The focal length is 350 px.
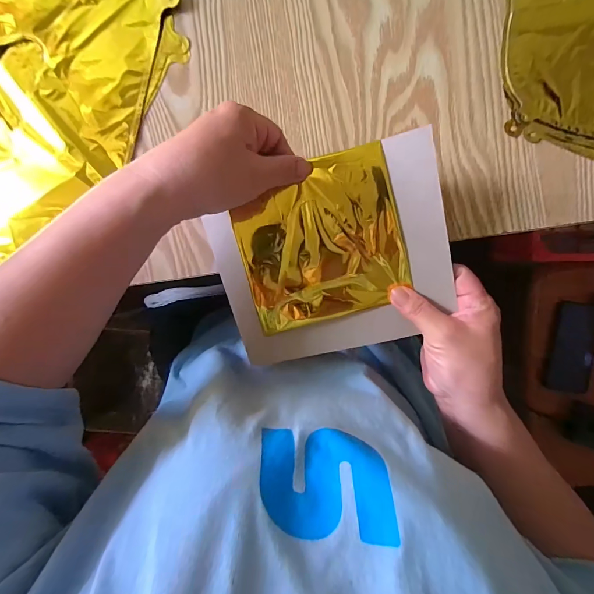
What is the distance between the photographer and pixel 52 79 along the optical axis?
0.31 metres

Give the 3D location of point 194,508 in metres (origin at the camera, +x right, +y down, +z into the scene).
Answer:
(-0.052, 0.108, 0.178)

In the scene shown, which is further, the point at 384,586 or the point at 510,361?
the point at 510,361

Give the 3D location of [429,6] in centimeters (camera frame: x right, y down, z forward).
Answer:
(11.5, -25.1, 30.2)

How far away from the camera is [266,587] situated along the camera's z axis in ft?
0.53

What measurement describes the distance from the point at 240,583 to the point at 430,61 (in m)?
0.39

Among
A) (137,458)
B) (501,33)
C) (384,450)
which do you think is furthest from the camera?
(501,33)

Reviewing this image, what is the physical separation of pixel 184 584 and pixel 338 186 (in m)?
0.26

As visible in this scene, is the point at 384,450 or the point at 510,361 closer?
the point at 384,450

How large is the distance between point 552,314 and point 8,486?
822mm

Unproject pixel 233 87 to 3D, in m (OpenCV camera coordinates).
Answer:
(-0.057, -0.188, 0.313)

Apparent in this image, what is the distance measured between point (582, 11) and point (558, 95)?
6.8 cm

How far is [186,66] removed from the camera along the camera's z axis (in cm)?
31.2

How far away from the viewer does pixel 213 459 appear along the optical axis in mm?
200

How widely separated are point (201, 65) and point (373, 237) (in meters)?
0.22

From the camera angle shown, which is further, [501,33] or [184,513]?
[501,33]

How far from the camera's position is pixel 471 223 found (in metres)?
0.31

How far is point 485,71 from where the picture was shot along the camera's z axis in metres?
0.30

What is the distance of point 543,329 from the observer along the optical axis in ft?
2.17

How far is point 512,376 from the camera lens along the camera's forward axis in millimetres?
695

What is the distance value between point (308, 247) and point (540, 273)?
0.57 metres

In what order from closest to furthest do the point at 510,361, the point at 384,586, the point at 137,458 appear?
1. the point at 384,586
2. the point at 137,458
3. the point at 510,361

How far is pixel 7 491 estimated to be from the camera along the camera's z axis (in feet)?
0.65
